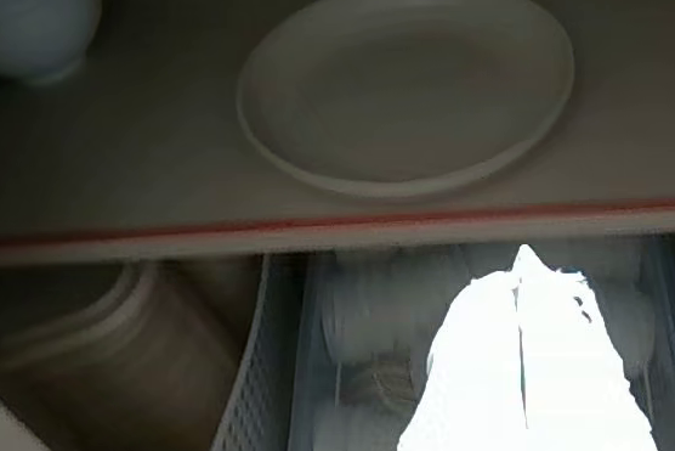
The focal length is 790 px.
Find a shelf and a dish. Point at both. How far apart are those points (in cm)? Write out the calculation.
Shelf: pixel (352, 220), depth ~ 42.9 cm
Dish: pixel (407, 83), depth ~ 49.4 cm
Difference in the image plane ~ 10.0 cm
Depth difference = 49.4 - 42.9 = 6.5 cm
Distance = sqrt(difference in the image plane**2 + depth difference**2) = sqrt(10.0**2 + 6.5**2) = 11.9 cm
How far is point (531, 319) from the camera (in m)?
0.112
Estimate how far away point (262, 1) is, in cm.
56.3
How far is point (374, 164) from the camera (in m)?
0.454
